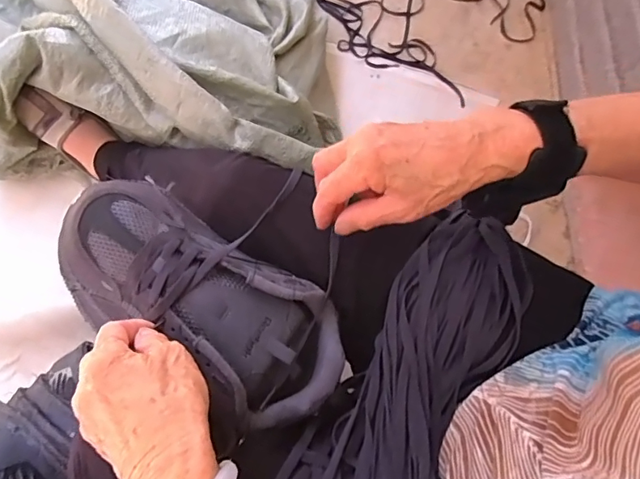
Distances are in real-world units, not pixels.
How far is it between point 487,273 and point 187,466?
0.859ft

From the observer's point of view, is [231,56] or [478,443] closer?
[478,443]

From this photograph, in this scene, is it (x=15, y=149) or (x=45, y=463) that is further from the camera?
(x=15, y=149)

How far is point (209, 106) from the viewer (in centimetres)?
58.3

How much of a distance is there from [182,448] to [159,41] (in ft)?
1.785

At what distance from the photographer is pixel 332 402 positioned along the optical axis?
38.9 centimetres

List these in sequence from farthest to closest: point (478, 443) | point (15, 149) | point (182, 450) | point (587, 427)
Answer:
point (15, 149) → point (478, 443) → point (587, 427) → point (182, 450)

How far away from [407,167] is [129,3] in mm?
608

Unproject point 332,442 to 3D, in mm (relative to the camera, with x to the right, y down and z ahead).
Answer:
(8, 152, 378)

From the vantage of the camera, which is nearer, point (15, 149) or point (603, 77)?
point (15, 149)

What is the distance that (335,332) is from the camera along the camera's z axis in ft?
1.308

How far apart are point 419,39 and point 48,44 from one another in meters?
0.692

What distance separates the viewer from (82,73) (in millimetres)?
596

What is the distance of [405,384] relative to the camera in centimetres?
37.1

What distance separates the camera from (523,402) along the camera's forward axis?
1.179ft

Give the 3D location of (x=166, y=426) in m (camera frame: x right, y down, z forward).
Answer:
(-0.081, 0.098, 0.254)

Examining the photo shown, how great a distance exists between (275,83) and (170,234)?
388 mm

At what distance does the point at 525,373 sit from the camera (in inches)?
14.66

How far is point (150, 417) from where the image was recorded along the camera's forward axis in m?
0.256

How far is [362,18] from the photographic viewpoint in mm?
972

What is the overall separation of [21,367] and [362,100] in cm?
72.1

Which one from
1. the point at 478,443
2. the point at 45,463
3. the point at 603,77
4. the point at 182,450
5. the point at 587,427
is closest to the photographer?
the point at 182,450

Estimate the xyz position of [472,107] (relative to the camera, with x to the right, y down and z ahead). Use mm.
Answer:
(291, -255, 951)
